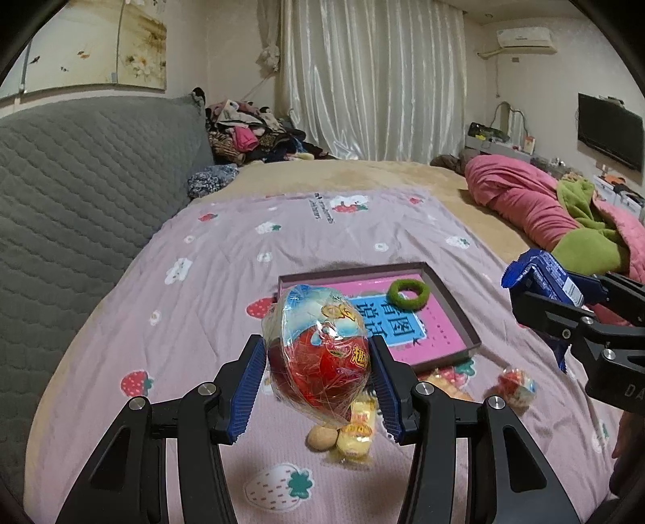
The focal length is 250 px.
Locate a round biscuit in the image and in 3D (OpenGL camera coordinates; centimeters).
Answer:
(320, 437), at (0.2, -18.1, -23.7)

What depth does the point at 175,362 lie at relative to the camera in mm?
325

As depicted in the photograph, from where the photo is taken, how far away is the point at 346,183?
41.48 inches

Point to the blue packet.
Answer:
[540,278]

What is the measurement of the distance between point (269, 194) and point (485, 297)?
2.748ft

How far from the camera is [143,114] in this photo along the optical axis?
674 mm

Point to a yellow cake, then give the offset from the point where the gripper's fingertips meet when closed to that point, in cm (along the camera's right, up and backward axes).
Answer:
(358, 427), offset (4.6, -13.8, -11.3)

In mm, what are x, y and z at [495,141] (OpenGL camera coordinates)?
(2122, 1621, -2098)

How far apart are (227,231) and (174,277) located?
0.709ft

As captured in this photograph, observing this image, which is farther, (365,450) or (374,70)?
(374,70)

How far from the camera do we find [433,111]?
218.5cm

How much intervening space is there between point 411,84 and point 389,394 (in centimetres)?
302.1

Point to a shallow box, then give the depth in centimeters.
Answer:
(456, 306), 38.8 centimeters

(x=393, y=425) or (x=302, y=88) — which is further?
(x=302, y=88)

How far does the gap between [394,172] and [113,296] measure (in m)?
1.347

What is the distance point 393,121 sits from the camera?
221.4cm

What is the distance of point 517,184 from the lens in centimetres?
66.7

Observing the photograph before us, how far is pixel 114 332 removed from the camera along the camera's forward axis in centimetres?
34.9

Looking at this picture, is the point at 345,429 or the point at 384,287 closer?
the point at 345,429

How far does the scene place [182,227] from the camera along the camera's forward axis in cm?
68.8

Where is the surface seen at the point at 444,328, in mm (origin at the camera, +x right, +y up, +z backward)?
(215, -89, -379)

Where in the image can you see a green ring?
(407, 292)
